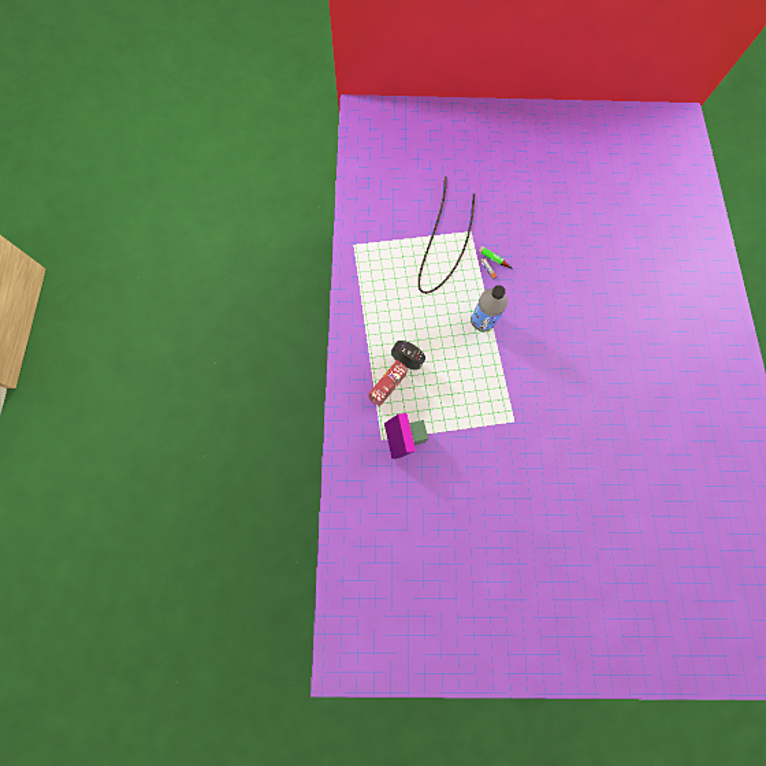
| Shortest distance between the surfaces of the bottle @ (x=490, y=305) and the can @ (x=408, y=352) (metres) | 0.17 |
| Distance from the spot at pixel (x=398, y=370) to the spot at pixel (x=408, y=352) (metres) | 0.05 |
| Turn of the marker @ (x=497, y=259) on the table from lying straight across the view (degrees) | 36 |
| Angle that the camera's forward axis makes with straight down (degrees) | 16 |
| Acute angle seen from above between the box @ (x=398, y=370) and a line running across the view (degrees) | 51 |
